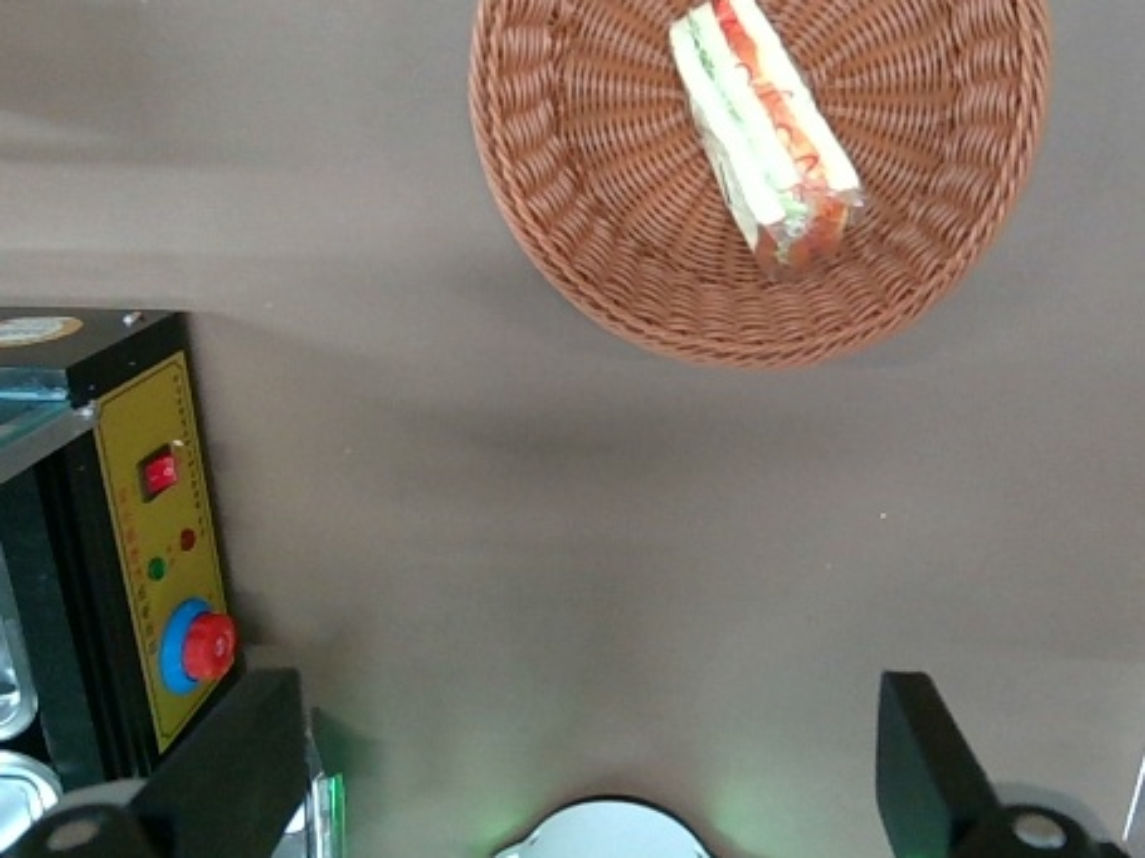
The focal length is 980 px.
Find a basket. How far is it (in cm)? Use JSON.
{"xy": [590, 187], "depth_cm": 56.0}
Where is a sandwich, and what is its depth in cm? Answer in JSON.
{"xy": [766, 129], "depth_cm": 45.2}
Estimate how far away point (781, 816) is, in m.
0.718
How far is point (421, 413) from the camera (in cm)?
62.8
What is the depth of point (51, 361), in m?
0.512
